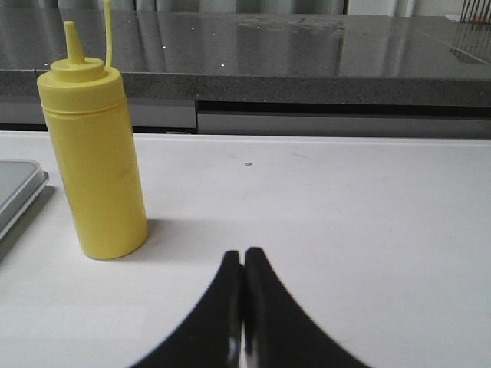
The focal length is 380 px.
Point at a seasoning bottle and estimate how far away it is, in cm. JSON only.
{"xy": [94, 157], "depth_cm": 29.3}
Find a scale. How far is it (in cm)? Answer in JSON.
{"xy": [17, 192], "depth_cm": 37.6}
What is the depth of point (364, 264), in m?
0.344
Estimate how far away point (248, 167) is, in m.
0.497
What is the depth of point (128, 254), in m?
0.352
